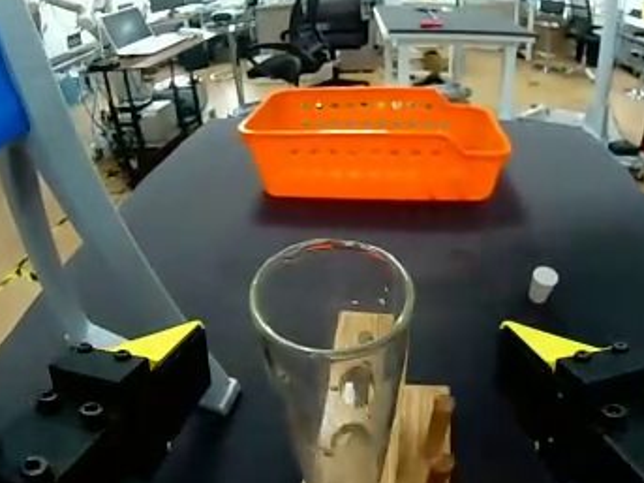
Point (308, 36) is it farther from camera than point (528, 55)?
no
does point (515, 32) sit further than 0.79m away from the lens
yes
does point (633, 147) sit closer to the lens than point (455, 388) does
no
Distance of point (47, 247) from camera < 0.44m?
yes
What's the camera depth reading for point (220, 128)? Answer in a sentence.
That's 0.66m.
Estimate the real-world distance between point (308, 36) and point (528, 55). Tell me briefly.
Around 3.12m, point to point.
